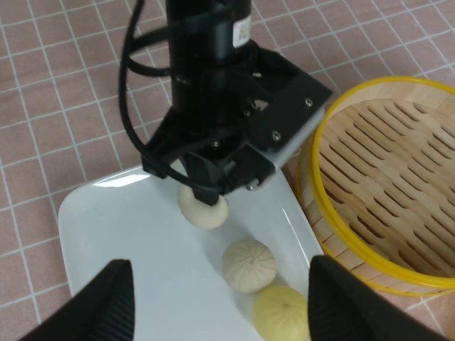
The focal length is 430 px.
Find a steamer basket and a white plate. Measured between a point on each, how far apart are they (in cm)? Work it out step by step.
Steamer basket: pixel (395, 190), depth: about 45.4 cm
White plate: pixel (123, 223), depth: about 44.7 cm
Gap in the image plane: about 28.7 cm
Depth gap = 45.4 - 44.7 = 0.7 cm
Straight-line distance = sqrt(gap in the image plane^2 + depth gap^2) = sqrt(28.7^2 + 0.7^2) = 28.7 cm
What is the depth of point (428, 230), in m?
0.437
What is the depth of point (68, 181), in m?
0.469
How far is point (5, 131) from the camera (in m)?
0.489
